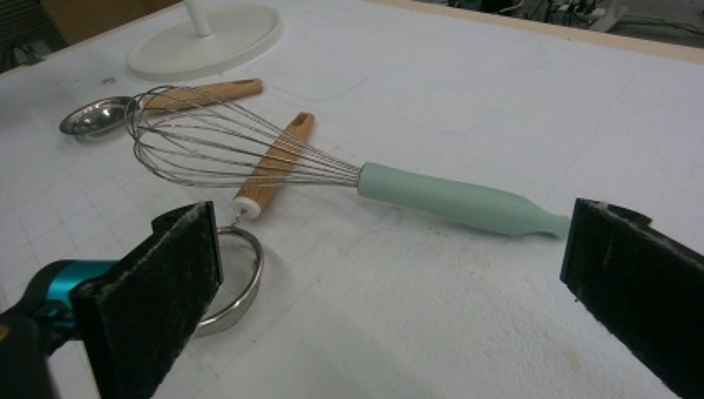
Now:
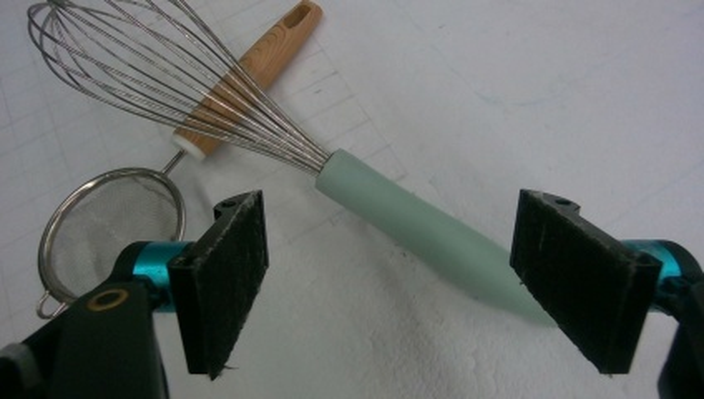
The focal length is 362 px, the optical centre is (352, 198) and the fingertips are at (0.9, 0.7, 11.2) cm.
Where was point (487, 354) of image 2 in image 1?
[534, 274]
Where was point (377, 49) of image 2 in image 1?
[360, 128]
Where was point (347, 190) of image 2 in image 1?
[383, 185]
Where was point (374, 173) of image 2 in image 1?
[398, 171]
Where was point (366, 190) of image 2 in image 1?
[396, 181]
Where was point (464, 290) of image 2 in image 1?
[495, 239]
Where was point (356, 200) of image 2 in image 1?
[393, 192]
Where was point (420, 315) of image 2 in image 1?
[471, 266]
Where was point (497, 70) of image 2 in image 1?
[445, 117]
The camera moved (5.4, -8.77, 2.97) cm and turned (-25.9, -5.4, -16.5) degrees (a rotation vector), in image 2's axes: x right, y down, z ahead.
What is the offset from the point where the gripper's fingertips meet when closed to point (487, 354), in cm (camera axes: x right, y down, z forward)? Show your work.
Same point in image 1: (534, 274)
Lens distortion: small
Without the rotation = (534, 274) rotated by (25.9, 5.4, 16.5) degrees = (567, 165)
Shift in y = 165 − 354 = -189 px
Pixels from centre = 165 − 198 = -33 px
Depth = (focal length × move down − pixels from centre × move ahead) ÷ shift = (362 × (-8.77) − (-33) × 2.97) ÷ (-189) = (-3174.74 − (-98.01)) ÷ (-189) = -3076.73 ÷ (-189) = 16.3 cm
Right of the camera = (x − centre x) × depth ÷ focal length = (487 − 352) × 16.3 ÷ 362 = 6.1 cm
Down from the camera = (y − centre y) × depth ÷ focal length = (354 − 198) × 16.3 ÷ 362 = 7.0 cm
Offset = (right, down, depth) − fingertips = (6.1, 7.0, 16.3) − (0.9, 0.7, 11.2) = (5.2, 6.3, 5.1) cm
Between the fingers? no
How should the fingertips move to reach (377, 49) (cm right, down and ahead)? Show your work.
Same point in image 1: (360, 128)
Lens distortion: small
Without the rotation = (360, 128) rotated by (25.9, 5.4, 16.5) degrees = (452, -60)
Shift in y = -60 − 49 = -109 px
Pixels from centre = -60 − 198 = -258 px
Depth = (focal length × move down − pixels from centre × move ahead) ÷ shift = (362 × (-8.77) − (-258) × 2.97) ÷ (-109) = (-3174.74 − (-766.26)) ÷ (-109) = -2408.48 ÷ (-109) = 22.1 cm
Right of the camera = (x − centre x) × depth ÷ focal length = (377 − 352) × 22.1 ÷ 362 = 1.5 cm
Down from the camera = (y − centre y) × depth ÷ focal length = (49 − 198) × 22.1 ÷ 362 = -9.1 cm
Offset = (right, down, depth) − fingertips = (1.5, -9.1, 22.1) − (0.9, 0.7, 11.2) = (0.6, -9.8, 10.9) cm
Between the fingers? no
